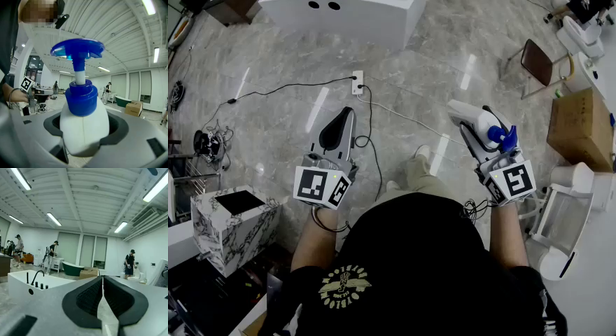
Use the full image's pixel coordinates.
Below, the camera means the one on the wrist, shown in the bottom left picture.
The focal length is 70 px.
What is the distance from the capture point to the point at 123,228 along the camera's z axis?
3273 millimetres

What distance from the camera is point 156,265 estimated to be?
183.1 cm

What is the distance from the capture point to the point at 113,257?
431.7cm

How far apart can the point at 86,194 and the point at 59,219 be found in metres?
2.38

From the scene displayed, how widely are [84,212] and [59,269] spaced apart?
11.301 ft

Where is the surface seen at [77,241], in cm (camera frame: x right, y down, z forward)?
(-40.9, -69.7, 466.0)

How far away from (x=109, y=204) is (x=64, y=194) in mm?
1475

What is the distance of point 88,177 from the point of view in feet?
3.61

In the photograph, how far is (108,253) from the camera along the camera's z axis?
438.0 cm

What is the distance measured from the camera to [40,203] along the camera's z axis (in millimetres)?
2352

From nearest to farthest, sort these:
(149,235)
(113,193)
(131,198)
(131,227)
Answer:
(131,198) → (113,193) → (149,235) → (131,227)

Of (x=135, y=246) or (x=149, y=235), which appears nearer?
(x=149, y=235)

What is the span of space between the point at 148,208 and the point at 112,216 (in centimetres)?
144.4

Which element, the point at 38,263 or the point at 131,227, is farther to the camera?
the point at 38,263

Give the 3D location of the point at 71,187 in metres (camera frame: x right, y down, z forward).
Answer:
(-0.453, -1.723, 1.463)

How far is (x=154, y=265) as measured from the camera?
189.7cm

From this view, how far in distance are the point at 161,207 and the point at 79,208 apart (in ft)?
9.70

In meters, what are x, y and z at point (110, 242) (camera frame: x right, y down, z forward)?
(1.780, -0.601, 4.396)

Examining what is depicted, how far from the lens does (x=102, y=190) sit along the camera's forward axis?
1.39m

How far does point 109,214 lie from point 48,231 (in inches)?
173.33

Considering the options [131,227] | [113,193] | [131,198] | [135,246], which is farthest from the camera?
[135,246]

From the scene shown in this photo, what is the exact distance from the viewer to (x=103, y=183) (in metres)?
1.15
